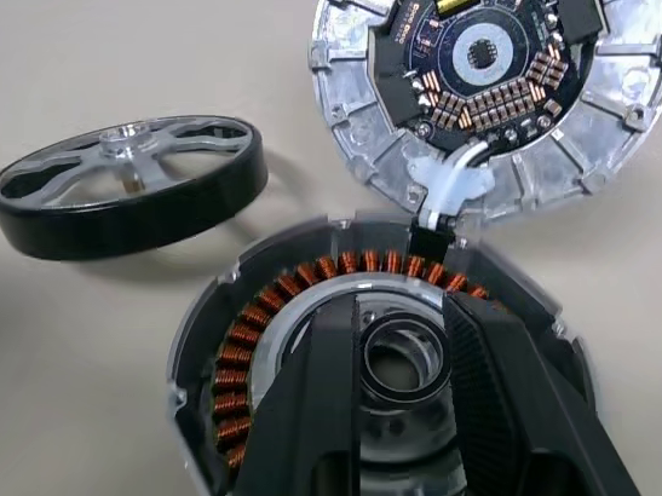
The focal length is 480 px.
How far is the copper-wound housing at (232, 379) from me, looking through this camera?
10.8 cm.
Measure how far the spot at pixel (264, 404) and the copper-wound housing at (232, 379) are from each other.
4.5 cm.
Give me the range from the camera to the spot at pixel (237, 163).
13.8 cm.
The spot at pixel (226, 303): how much farther than the spot at pixel (264, 404)?
5.3 cm.
How far away from the viewer does the spot at pixel (552, 26) sit?
12.3 cm.
Which of these two is further from the camera: the spot at pixel (86, 157), the spot at pixel (490, 349)?
The spot at pixel (86, 157).
